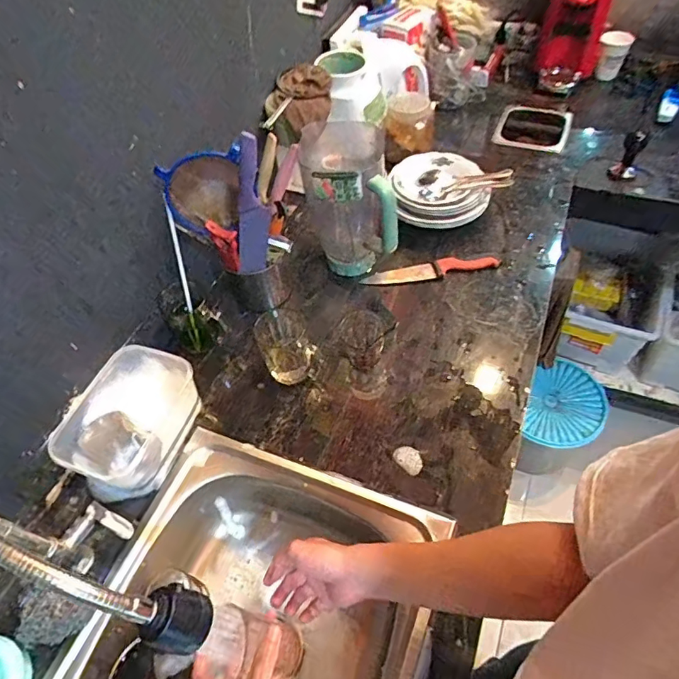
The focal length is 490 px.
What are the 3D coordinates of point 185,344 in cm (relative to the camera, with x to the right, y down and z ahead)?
(-25.9, 0.8, 82.0)

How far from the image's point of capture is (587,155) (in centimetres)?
109.7

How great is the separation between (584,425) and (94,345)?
1249 mm

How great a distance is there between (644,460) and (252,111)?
2.817ft

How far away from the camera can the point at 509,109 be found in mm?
1232

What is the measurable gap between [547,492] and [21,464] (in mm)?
1402

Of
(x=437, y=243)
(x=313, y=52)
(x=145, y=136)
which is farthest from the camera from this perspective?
(x=313, y=52)

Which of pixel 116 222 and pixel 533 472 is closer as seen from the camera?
pixel 116 222

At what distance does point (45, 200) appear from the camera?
0.58 m

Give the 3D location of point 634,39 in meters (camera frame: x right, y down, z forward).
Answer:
(0.732, -0.743, 1.211)

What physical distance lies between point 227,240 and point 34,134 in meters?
0.28

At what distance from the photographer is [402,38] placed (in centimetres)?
111.3

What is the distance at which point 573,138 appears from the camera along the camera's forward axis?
1.14m

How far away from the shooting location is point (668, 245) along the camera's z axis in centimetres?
142.4

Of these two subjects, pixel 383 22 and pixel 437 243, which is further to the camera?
pixel 383 22

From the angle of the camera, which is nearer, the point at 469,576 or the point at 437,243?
the point at 469,576

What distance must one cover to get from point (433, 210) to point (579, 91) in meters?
0.65

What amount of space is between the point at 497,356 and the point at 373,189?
0.33 metres

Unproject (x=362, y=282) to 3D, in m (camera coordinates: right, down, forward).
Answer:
(0.044, -0.108, 0.928)

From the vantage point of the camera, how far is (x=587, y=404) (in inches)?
55.14

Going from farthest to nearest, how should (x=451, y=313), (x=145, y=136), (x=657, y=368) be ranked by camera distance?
(x=657, y=368) → (x=451, y=313) → (x=145, y=136)

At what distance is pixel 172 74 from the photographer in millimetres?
706

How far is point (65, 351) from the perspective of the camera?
66.8 centimetres
